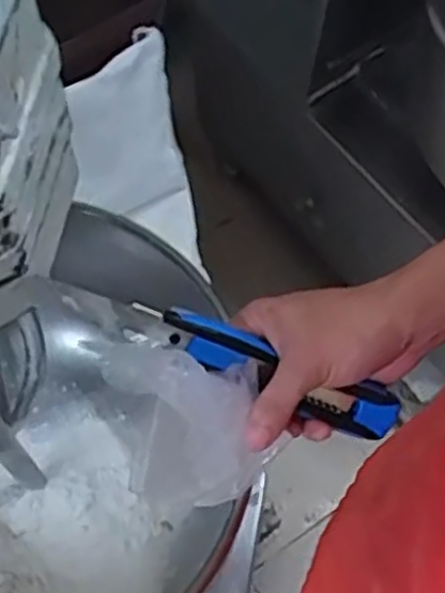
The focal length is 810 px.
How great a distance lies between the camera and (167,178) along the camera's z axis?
3.526 feet

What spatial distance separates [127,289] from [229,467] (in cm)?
37.3

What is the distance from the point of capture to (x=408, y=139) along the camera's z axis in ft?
3.979

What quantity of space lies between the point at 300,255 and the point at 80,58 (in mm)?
578

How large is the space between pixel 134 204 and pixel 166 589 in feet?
1.560

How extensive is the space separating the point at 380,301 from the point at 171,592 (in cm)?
53.5

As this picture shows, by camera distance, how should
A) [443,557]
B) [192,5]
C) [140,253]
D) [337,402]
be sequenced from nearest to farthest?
[443,557] < [337,402] < [140,253] < [192,5]

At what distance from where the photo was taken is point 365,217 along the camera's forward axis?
5.610 feet

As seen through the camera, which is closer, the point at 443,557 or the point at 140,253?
the point at 443,557

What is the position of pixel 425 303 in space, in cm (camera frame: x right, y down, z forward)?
(11.0, 0.4, 43.5)

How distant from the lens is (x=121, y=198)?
102.4cm

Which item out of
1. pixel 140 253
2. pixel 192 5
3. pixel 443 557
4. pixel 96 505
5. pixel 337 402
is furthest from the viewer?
pixel 192 5

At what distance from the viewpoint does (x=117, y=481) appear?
35.32 inches

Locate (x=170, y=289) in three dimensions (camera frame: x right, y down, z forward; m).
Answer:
(-0.050, -0.006, 0.805)

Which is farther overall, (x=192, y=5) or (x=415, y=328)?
(x=192, y=5)

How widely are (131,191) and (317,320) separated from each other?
2.074 feet

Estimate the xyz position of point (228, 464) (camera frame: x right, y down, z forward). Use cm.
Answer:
(0.4, 9.6, 45.3)

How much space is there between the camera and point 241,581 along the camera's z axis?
0.895 metres

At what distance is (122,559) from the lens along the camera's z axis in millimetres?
846

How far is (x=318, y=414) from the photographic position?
18.01 inches

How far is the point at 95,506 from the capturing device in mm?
873

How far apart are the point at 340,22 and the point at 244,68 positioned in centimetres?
43.8

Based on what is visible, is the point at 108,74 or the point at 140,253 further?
the point at 108,74
